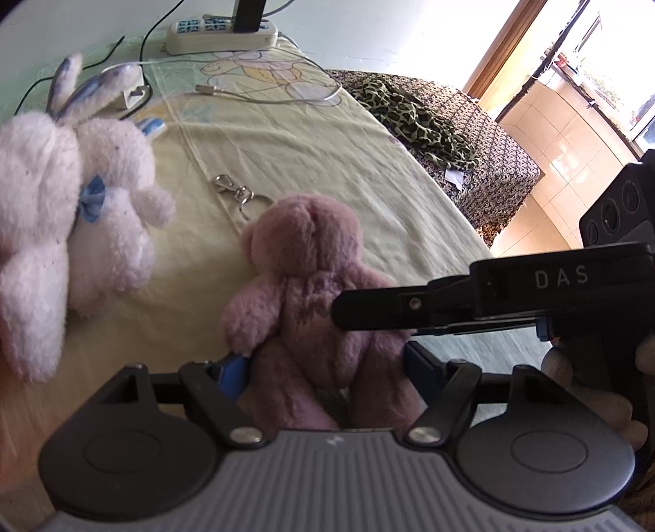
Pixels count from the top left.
Query: Under 8 centimetres from the camera, point column 324, row 264? Format: JSON
Result: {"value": false}
Query: I need the actual distance from point column 324, row 264 to point column 356, row 379, not the on-screen one. Answer in cm. Round it. Format: JSON
Result: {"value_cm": 6}
Query: How much distance separates the camera from point column 356, row 379? Answer in cm. Round it. Format: JSON
Result: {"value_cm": 13}
Query: which is deeper point column 199, row 53 or point column 353, row 251
Format: JSON
Result: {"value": "point column 199, row 53"}
Query: From this vantage point, how far off is point column 244, row 70? Answer in cm. Round it. Format: JSON
Result: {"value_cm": 31}
